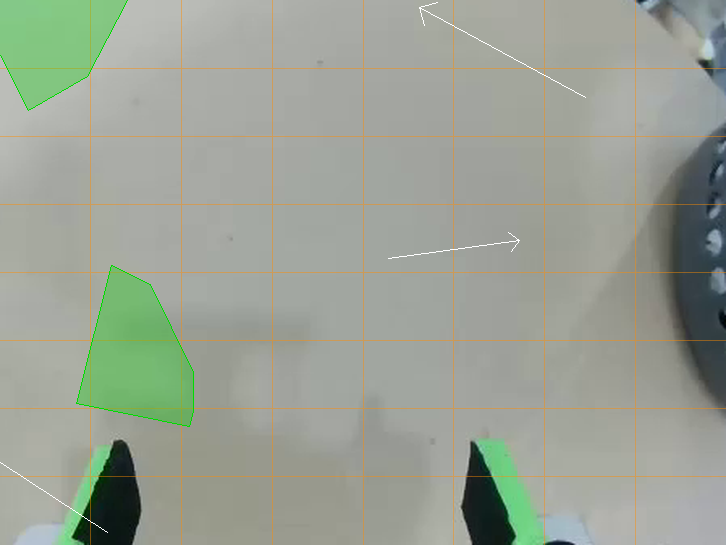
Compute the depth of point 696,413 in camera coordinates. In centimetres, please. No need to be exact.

Approx. 30 centimetres

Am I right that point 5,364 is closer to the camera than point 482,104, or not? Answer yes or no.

Yes

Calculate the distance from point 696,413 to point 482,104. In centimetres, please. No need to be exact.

Approx. 21 centimetres

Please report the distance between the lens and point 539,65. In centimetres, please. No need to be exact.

Approx. 30 centimetres

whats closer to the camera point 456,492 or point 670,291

Point 456,492

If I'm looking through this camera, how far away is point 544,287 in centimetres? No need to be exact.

Approx. 28 centimetres

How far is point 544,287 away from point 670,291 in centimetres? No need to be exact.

Approx. 9 centimetres

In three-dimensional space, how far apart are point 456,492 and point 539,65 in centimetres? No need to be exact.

Approx. 23 centimetres

